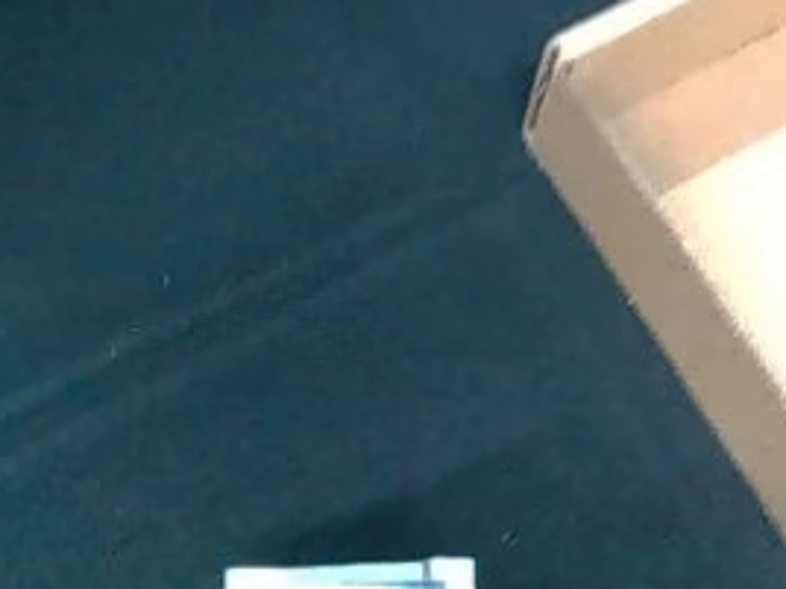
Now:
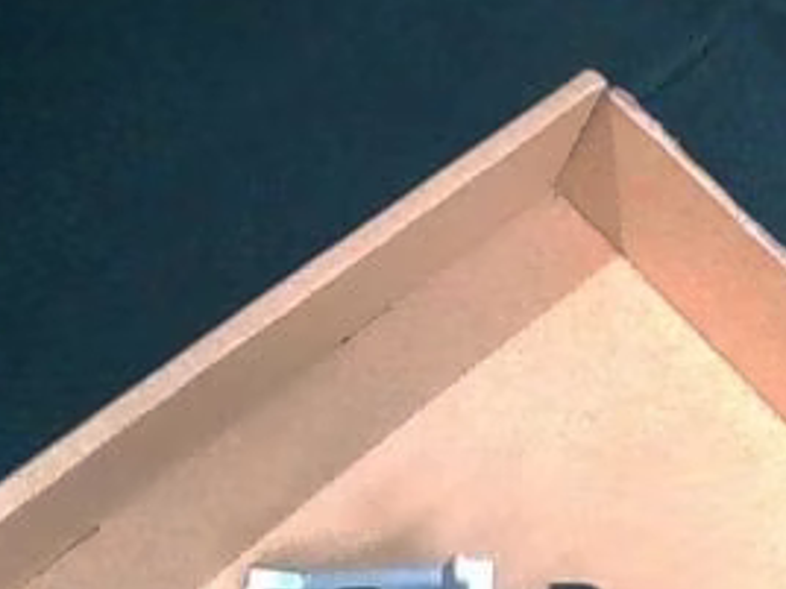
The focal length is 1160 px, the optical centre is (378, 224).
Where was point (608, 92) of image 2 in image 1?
out of view
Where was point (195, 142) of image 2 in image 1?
out of view
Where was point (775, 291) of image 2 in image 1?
out of view
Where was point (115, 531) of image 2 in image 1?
[783, 37]
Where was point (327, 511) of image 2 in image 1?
out of view
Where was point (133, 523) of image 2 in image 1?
out of view
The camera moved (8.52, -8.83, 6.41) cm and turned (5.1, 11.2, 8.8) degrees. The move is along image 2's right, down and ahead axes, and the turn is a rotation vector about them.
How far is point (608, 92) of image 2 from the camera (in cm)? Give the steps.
In image 1: out of view, so can't triangulate
Depth by eye: about 24.4 cm
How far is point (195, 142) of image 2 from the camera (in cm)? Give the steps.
In image 1: out of view, so can't triangulate
Depth by eye: about 26.9 cm
